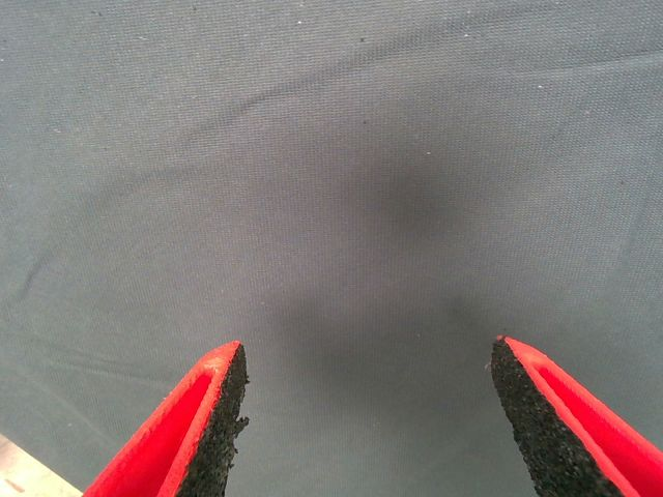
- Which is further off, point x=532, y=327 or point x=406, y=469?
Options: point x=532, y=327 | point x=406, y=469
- point x=406, y=469
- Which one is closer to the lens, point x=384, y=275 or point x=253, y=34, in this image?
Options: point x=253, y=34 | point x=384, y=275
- point x=253, y=34
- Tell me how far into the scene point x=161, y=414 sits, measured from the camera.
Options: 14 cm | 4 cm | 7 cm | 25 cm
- 7 cm
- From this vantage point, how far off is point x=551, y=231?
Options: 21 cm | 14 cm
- 14 cm
